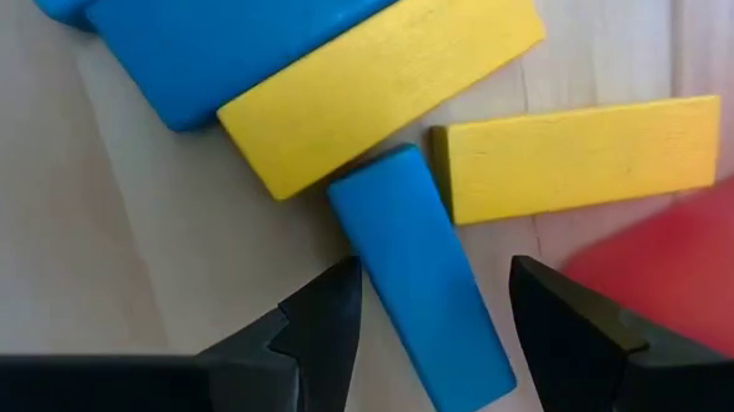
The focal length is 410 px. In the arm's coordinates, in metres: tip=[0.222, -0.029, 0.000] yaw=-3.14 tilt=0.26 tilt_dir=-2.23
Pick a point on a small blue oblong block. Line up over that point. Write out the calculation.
Small blue oblong block: pixel (421, 280)
Going straight down, the gripper lands at: (435, 274)
Gap right in the image ≈ -0.006 m
Gap up in the image ≈ 0.003 m
Image right, in the arm's axes = (cos(yaw), sin(yaw)) = (cos(-3.14), sin(-3.14)) = (-1.000, -0.002)
Image up, in the arm's axes = (-sin(yaw), cos(yaw)) = (0.002, -1.000)
Move = gap right × image right + gap up × image up = -0.006 × (-1.000, -0.002) + 0.003 × (0.002, -1.000) = (0.006, -0.003) m
Target = tip + move = (0.222, -0.029) + (0.006, -0.003) = (0.228, -0.032) m
Distance to move = √(0.006² + (-0.003)²) = 0.007 m
Lined up before moving (within 0.02 m)? 0.007 < 0.02, so yes
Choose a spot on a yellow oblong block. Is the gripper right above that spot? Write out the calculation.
Yellow oblong block: pixel (385, 85)
Going straight down, the gripper lands at: (435, 274)
Gap right in the image ≈ -0.014 m
Gap up in the image ≈ 0.048 m
Image right, in the arm's axes = (cos(yaw), sin(yaw)) = (cos(-3.14), sin(-3.14)) = (-1.000, -0.002)
Image up, in the arm's axes = (-sin(yaw), cos(yaw)) = (0.002, -1.000)
Move = gap right × image right + gap up × image up = -0.014 × (-1.000, -0.002) + 0.048 × (0.002, -1.000) = (0.014, -0.048) m
Target = tip + move = (0.222, -0.029) + (0.014, -0.048) = (0.236, -0.077) m
Distance to move = √(0.014² + (-0.048)²) = 0.050 m
Lined up (within 0.02 m)? 0.050 ≥ 0.02, so no
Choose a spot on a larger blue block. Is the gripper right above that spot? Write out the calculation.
Larger blue block: pixel (227, 35)
Going straight down, the gripper lands at: (435, 274)
Gap right in the image ≈ -0.047 m
Gap up in the image ≈ 0.057 m
Image right, in the arm's axes = (cos(yaw), sin(yaw)) = (cos(-3.14), sin(-3.14)) = (-1.000, -0.002)
Image up, in the arm's axes = (-sin(yaw), cos(yaw)) = (0.002, -1.000)
Move = gap right × image right + gap up × image up = -0.047 × (-1.000, -0.002) + 0.057 × (0.002, -1.000) = (0.047, -0.057) m
Target = tip + move = (0.222, -0.029) + (0.047, -0.057) = (0.269, -0.086) m
Distance to move = √(0.047² + (-0.057)²) = 0.074 m
Lined up (within 0.02 m)? 0.074 ≥ 0.02, so no
